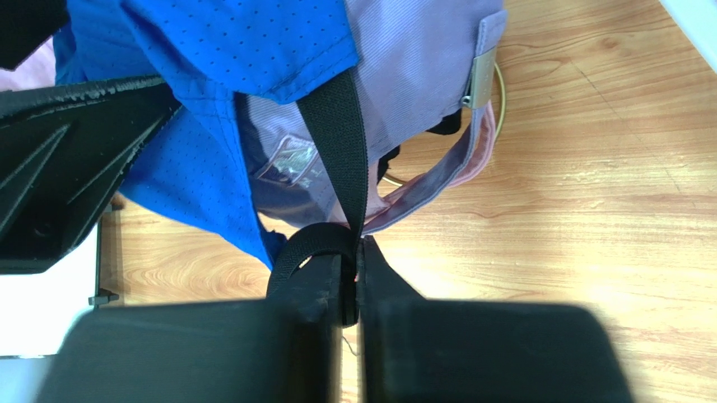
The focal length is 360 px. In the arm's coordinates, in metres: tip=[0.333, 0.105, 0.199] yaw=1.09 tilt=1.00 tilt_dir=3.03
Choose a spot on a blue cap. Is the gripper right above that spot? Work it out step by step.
Blue cap: at (227, 42)
Spot straight below the gripper: (352, 241)
Error right in the picture ≈ -0.008 m
Error up in the picture ≈ 0.063 m
Picture right, in the arm's axes = (cos(yaw), sin(yaw)) = (cos(1.09), sin(1.09)) = (0.462, 0.887)
Picture up, in the arm's axes = (-sin(yaw), cos(yaw)) = (-0.887, 0.462)
Move = error right · picture right + error up · picture up = -0.008 · (0.462, 0.887) + 0.063 · (-0.887, 0.462) = (-0.060, 0.022) m
Target = tip + move = (0.333, 0.105) + (-0.060, 0.022) = (0.273, 0.127) m
Length of the move = √((-0.060)² + 0.022²) = 0.064 m
Lined up (within 0.02 m)? 0.064 ≥ 0.02, so no
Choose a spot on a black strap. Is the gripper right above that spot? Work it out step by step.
Black strap: at (336, 143)
Spot straight below the gripper: (352, 241)
Error right in the picture ≈ 0.013 m, ignoring height (the point only appears left of the landing spot because of the viewpoint)
Error up in the picture ≈ 0.035 m
Picture right, in the arm's axes = (cos(yaw), sin(yaw)) = (cos(1.09), sin(1.09)) = (0.462, 0.887)
Picture up, in the arm's axes = (-sin(yaw), cos(yaw)) = (-0.887, 0.462)
Move = error right · picture right + error up · picture up = 0.013 · (0.462, 0.887) + 0.035 · (-0.887, 0.462) = (-0.025, 0.028) m
Target = tip + move = (0.333, 0.105) + (-0.025, 0.028) = (0.308, 0.133) m
Length of the move = √((-0.025)² + 0.028²) = 0.038 m
Lined up (within 0.02 m)? 0.038 ≥ 0.02, so no
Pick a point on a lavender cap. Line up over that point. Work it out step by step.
Lavender cap: at (413, 76)
Spot straight below the gripper: (352, 241)
Error right in the picture ≈ 0.033 m
Error up in the picture ≈ 0.058 m
Picture right, in the arm's axes = (cos(yaw), sin(yaw)) = (cos(1.09), sin(1.09)) = (0.462, 0.887)
Picture up, in the arm's axes = (-sin(yaw), cos(yaw)) = (-0.887, 0.462)
Move = error right · picture right + error up · picture up = 0.033 · (0.462, 0.887) + 0.058 · (-0.887, 0.462) = (-0.036, 0.056) m
Target = tip + move = (0.333, 0.105) + (-0.036, 0.056) = (0.297, 0.161) m
Length of the move = √((-0.036)² + 0.056²) = 0.067 m
Lined up before moving (within 0.02 m)? 0.067 ≥ 0.02, so no
